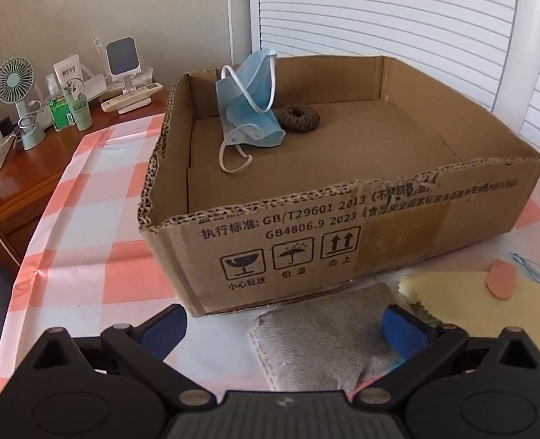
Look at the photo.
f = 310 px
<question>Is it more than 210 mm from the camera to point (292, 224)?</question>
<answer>no</answer>
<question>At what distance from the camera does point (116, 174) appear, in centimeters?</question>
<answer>Maybe 28.1 cm.</answer>
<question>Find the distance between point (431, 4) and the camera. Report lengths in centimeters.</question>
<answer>I'd estimate 35.5 cm.</answer>
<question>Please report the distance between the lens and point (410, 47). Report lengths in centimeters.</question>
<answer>Its depth is about 44.1 cm.</answer>
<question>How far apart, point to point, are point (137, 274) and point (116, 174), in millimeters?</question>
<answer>I get 137 mm.</answer>
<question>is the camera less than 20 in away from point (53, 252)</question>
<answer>yes</answer>
